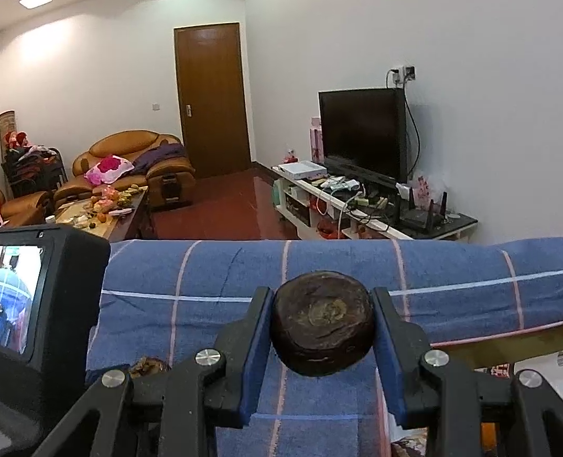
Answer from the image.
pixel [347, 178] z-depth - 176 cm
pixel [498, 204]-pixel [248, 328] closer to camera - Pixel [248, 328]
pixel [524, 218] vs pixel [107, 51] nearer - Pixel [524, 218]
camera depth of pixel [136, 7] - 317 cm
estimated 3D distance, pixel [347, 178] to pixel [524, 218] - 100 cm
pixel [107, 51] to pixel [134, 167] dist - 177 cm
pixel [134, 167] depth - 313 cm
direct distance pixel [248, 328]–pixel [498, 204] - 130 cm
